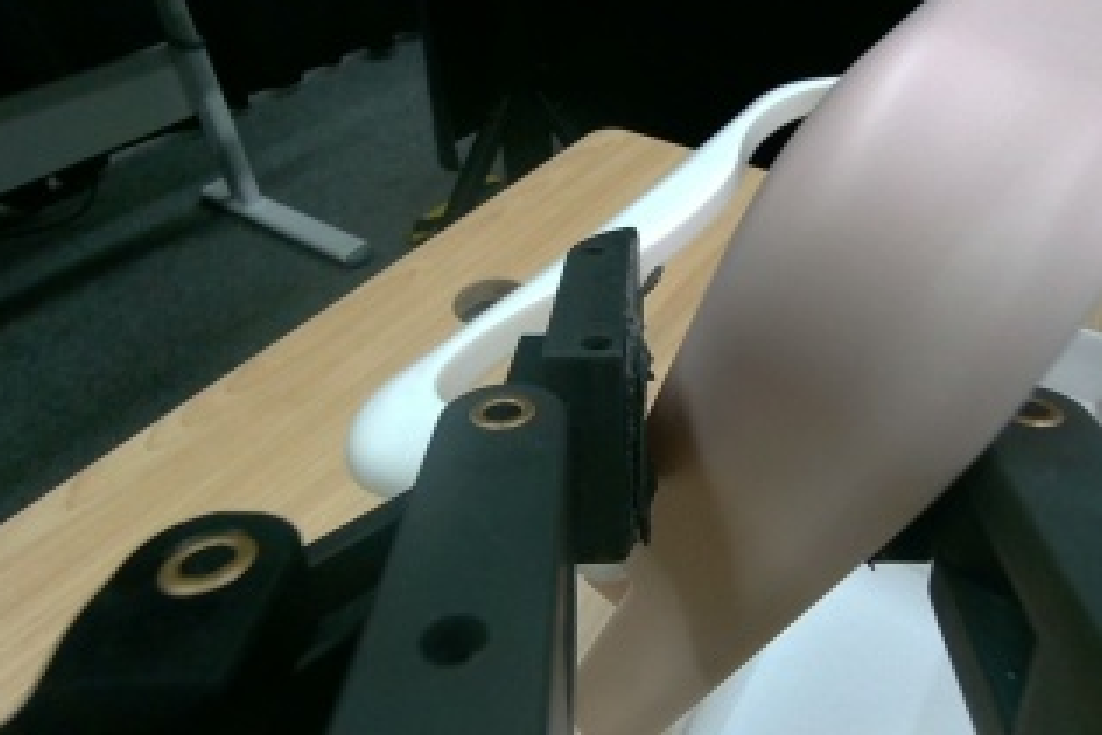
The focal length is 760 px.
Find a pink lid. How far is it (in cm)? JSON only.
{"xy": [956, 246], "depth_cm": 6.3}
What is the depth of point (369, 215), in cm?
170.4
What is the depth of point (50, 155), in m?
1.396
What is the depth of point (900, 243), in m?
0.066
